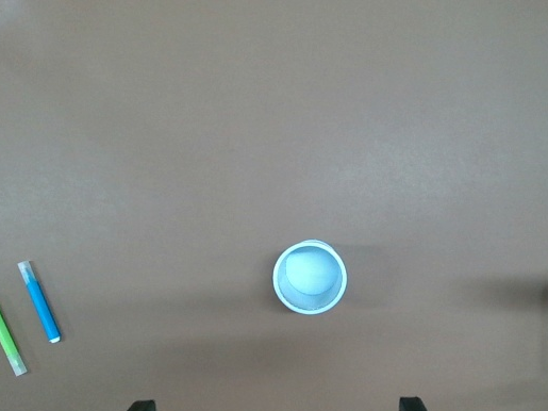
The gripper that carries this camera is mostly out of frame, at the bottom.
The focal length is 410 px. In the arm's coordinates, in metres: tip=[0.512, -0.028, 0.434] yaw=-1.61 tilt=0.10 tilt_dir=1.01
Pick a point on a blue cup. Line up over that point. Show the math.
Blue cup: at (309, 278)
Going straight down, the gripper lands at: (322, 280)
Offset right in the picture ≈ -0.019 m
Offset up in the picture ≈ 0.003 m
Picture right, in the arm's axes = (cos(yaw), sin(yaw)) = (cos(-1.61), sin(-1.61)) = (-0.039, -0.999)
Picture up, in the arm's axes = (-sin(yaw), cos(yaw)) = (0.999, -0.039)
Move = offset right × picture right + offset up × picture up = -0.019 × (-0.039, -0.999) + 0.003 × (0.999, -0.039) = (0.004, 0.019) m
New position = tip + move = (0.512, -0.028) + (0.004, 0.019) = (0.516, -0.009) m
Distance to move = √(0.004² + 0.019²) = 0.019 m
Lined up before moving (within 0.02 m)? 0.019 < 0.02, so yes
